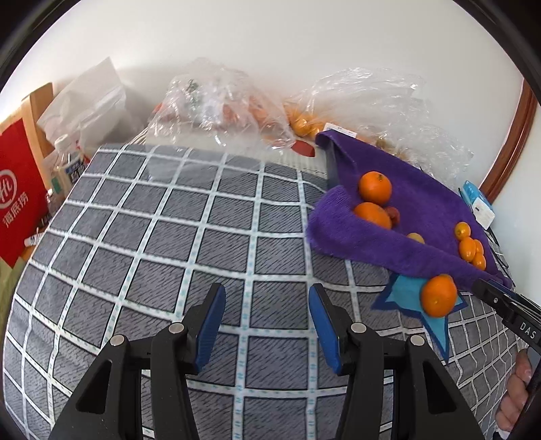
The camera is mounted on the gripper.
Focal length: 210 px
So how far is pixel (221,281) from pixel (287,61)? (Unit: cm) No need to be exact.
Approx. 41 cm.
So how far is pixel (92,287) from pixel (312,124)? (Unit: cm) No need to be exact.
Approx. 37 cm.
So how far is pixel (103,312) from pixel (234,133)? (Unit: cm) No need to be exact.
Approx. 23 cm.
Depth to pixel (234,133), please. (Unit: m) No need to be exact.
Approx. 0.23 m.
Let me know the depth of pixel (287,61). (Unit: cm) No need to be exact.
Approx. 30 cm.
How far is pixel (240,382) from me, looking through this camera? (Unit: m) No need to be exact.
Approx. 0.10 m.
